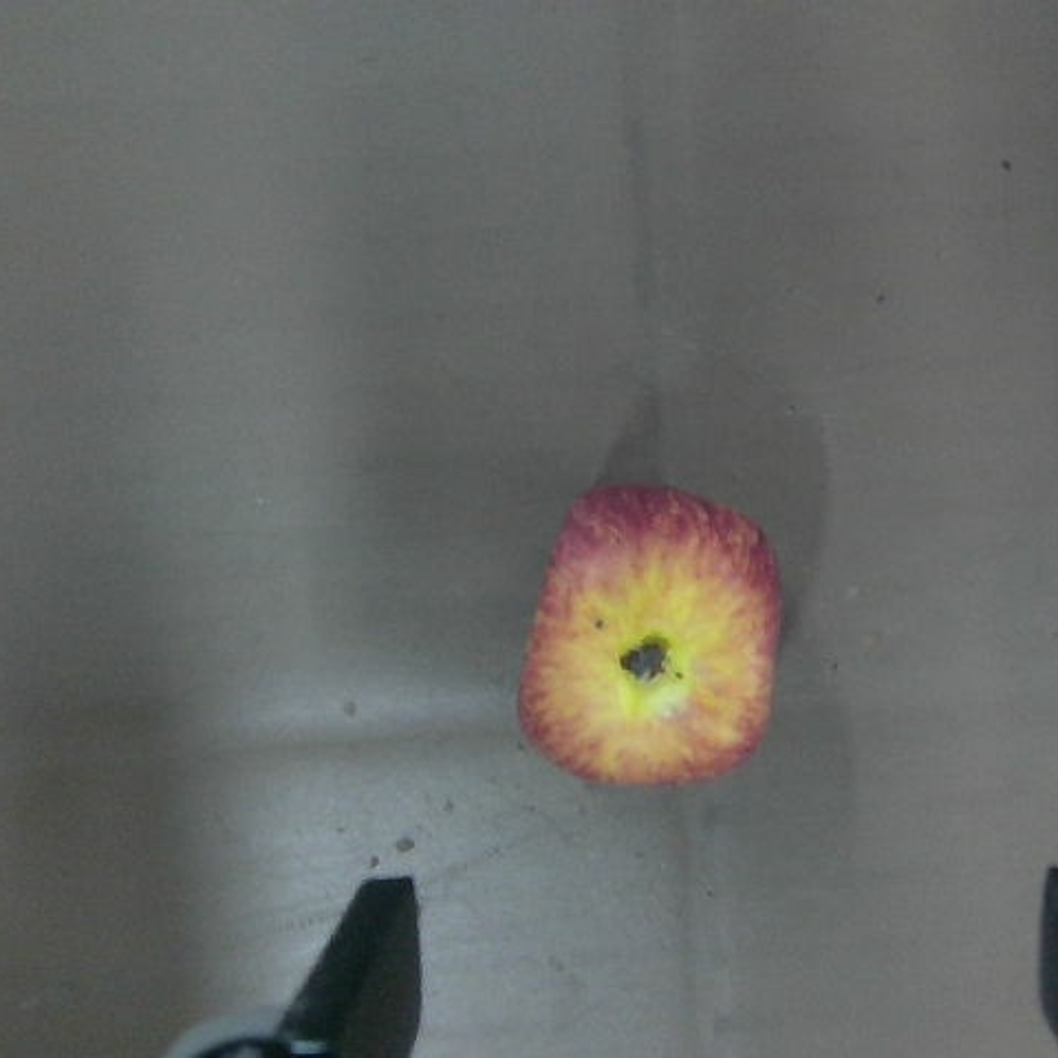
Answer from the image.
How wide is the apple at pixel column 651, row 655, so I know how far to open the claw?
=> 5.0 cm or so.
